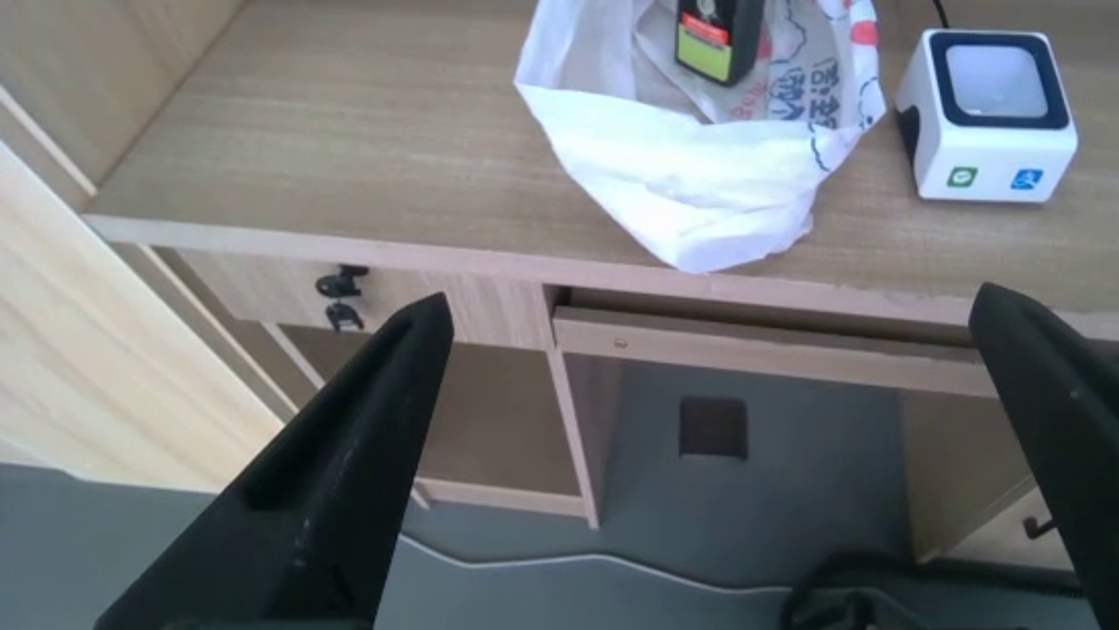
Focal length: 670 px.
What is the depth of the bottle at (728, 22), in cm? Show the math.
Actual size ≈ 6.2 cm
Edges: (679, 20), (761, 24)
Size in the image = √((761 − 679)² + (24 − 20)²) = 82 px
Distance from the camera = focal length × actual size ÷ size in the image = 670 × 6.2 ÷ 82 = 50.7 cm
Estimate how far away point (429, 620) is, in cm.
96.4
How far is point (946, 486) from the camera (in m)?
0.925
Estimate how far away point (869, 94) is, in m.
0.441
